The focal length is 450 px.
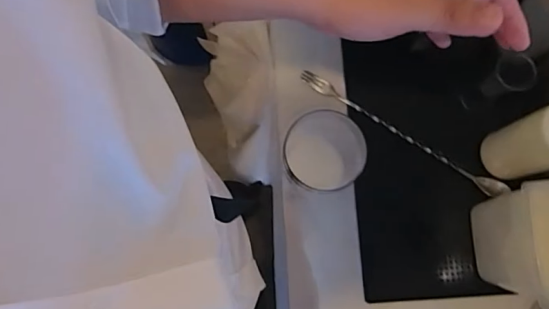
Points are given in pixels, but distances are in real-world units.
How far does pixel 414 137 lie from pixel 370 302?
23.1cm

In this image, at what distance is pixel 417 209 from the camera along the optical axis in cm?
59.9

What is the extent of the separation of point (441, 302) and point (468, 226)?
104 mm

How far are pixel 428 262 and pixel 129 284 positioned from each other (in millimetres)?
475

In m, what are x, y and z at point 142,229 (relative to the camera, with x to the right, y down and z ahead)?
(-0.062, 0.035, 0.211)

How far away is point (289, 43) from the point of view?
62.8cm

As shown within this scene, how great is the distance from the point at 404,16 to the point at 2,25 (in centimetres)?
23.8

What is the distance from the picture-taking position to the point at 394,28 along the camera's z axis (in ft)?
1.023

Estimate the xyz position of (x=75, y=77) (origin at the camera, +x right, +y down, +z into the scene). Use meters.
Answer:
(-0.086, -0.033, 0.194)

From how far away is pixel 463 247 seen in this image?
586 millimetres

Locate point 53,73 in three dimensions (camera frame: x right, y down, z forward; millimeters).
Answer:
(-92, -34, 187)

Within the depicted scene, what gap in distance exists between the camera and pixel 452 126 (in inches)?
24.53

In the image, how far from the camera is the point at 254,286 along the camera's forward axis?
0.397m

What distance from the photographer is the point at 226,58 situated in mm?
654

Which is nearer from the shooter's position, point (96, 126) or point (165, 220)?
point (96, 126)

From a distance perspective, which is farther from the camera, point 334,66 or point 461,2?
point 334,66

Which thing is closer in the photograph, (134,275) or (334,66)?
(134,275)

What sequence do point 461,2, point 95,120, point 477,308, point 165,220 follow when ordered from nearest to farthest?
point 95,120 → point 165,220 → point 461,2 → point 477,308

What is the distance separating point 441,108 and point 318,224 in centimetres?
23.5

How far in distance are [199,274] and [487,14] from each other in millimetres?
233

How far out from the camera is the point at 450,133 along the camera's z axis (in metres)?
0.623

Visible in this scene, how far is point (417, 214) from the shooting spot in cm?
59.8

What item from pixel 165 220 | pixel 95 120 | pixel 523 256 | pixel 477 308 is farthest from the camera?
pixel 477 308
